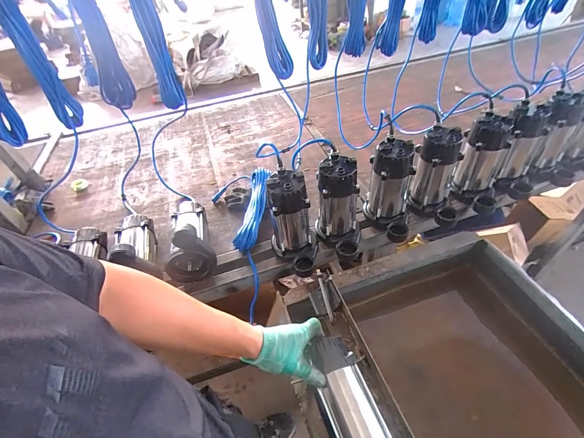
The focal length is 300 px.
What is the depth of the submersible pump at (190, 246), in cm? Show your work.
Edges: (193, 199), (181, 283)
Physical span ~ 22.7 cm
Apparent span = sqrt((193 - 181)**2 + (283 - 199)**2) = 85 px
Depth = focal length * physical span / apparent span = 300 * 22.7 / 85 = 80.1 cm
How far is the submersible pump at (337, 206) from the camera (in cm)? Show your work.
Edges: (338, 153), (338, 257)
Physical span ~ 25.7 cm
Apparent span = 257 - 153 = 104 px
Depth = focal length * physical span / apparent span = 300 * 25.7 / 104 = 74.1 cm
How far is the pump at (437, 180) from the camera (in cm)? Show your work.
Edges: (447, 127), (439, 225)
Physical span ~ 25.5 cm
Apparent span = sqrt((447 - 439)**2 + (225 - 127)**2) = 98 px
Depth = focal length * physical span / apparent span = 300 * 25.5 / 98 = 78.1 cm
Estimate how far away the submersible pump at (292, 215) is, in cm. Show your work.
Edges: (282, 167), (302, 276)
Physical span ~ 26.8 cm
Apparent span = sqrt((302 - 282)**2 + (276 - 167)**2) = 111 px
Depth = focal length * physical span / apparent span = 300 * 26.8 / 111 = 72.4 cm
